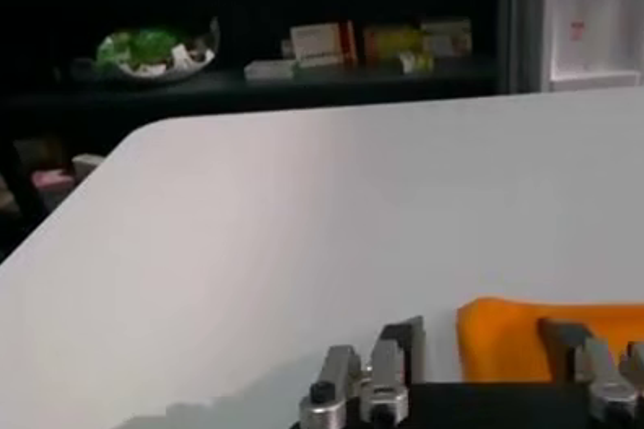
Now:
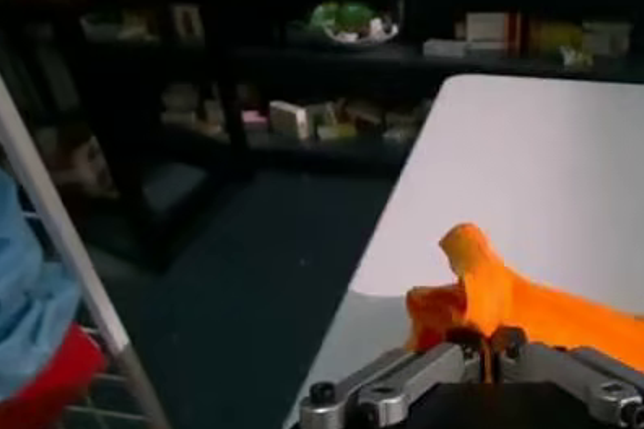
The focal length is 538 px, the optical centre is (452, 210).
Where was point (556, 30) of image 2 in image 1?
[394, 35]
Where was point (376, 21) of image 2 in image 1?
[179, 50]
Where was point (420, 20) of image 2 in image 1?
[245, 40]
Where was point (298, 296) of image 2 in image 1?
hidden
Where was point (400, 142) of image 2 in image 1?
hidden
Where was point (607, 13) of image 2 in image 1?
[444, 12]
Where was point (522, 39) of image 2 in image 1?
[358, 50]
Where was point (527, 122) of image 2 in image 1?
[235, 184]
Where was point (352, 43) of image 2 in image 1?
[157, 76]
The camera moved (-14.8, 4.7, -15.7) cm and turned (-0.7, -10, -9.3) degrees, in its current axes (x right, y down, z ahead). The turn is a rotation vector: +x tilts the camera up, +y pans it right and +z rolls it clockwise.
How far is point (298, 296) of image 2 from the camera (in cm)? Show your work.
In image 1: hidden, so can't triangulate
Depth by eye: about 142.8 cm
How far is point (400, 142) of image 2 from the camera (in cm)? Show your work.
In image 1: hidden, so can't triangulate
Depth by eye: about 196.0 cm
